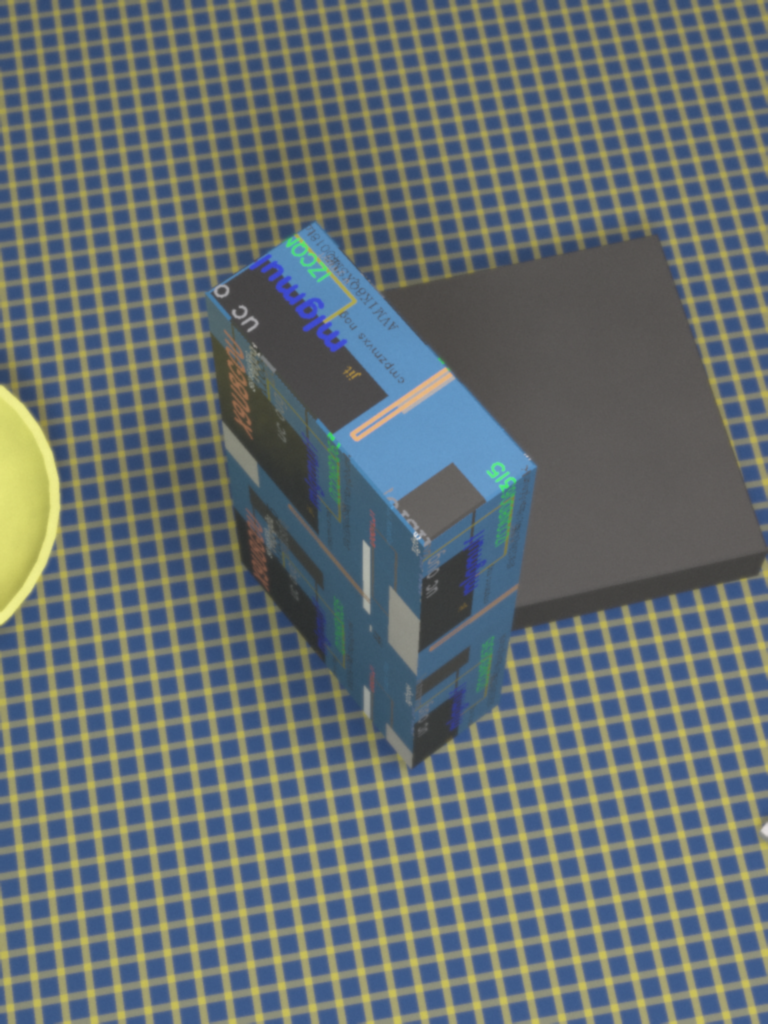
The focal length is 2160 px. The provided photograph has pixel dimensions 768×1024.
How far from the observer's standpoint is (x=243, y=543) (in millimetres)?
693

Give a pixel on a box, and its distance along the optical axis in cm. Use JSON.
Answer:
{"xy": [369, 490], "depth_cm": 53.7}

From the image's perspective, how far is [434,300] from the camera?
73.1 cm

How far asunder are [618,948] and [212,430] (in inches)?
8.67

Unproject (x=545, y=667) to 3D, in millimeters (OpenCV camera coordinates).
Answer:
(52, 50, 699)

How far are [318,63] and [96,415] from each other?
165 millimetres

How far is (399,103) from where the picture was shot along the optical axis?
79.2cm

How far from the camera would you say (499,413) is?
0.713 m

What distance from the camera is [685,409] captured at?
714 mm

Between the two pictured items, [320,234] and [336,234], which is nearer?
[320,234]

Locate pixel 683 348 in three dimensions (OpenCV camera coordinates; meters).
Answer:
(0.101, -0.055, 0.724)

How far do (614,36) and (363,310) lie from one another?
0.296 metres

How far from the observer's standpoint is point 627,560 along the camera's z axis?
2.267 feet

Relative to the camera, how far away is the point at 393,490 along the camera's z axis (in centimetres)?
53.2

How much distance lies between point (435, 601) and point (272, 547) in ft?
0.356

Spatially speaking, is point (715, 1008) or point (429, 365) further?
point (715, 1008)

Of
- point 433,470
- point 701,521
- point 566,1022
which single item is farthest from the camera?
point 701,521

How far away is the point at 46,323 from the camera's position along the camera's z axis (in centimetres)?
75.2
